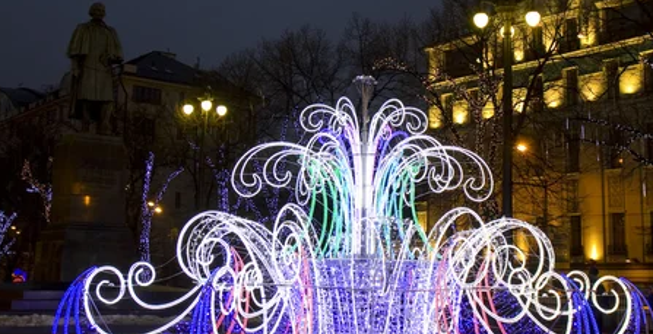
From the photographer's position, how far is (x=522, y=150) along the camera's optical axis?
105 feet

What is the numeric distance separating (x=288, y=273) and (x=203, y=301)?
2.27 m

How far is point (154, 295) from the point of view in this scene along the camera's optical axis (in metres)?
21.0

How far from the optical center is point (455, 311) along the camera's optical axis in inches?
525

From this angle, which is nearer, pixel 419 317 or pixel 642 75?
pixel 419 317

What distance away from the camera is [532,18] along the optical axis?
1650cm

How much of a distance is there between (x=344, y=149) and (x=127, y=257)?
9.62 meters

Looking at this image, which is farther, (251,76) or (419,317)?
(251,76)

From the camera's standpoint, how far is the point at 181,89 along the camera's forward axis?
2396 inches

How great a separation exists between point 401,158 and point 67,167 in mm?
10226

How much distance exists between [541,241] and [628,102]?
2797 centimetres

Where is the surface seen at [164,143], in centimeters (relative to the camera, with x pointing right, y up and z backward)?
(-856, 123, -4561)

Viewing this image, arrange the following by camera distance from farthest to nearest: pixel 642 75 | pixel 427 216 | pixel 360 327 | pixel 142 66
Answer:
pixel 142 66 > pixel 427 216 > pixel 642 75 > pixel 360 327

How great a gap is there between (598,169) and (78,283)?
1236 inches

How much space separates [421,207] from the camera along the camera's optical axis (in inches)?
1928

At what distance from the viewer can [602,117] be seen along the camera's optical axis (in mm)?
39232

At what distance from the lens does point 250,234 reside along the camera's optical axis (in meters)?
13.1

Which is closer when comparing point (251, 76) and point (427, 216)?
point (251, 76)

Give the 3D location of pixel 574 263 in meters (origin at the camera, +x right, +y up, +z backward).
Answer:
(11.99, -4.65, -41.51)

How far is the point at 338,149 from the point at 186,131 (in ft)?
105

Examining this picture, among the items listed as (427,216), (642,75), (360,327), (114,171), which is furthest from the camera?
(427,216)

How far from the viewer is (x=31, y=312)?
1856 cm

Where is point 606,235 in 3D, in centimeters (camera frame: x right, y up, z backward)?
(1320, -323, -4048)
